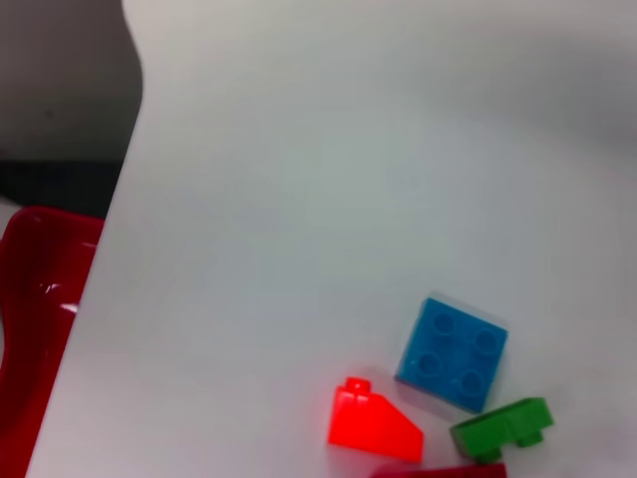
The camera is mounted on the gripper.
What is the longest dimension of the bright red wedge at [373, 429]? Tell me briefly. Around 29 millimetres, longest side.
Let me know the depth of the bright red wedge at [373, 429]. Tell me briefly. The bright red wedge at [373, 429] sits about 202 millimetres away.
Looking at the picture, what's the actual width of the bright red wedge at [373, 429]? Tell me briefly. Approximately 18 millimetres.
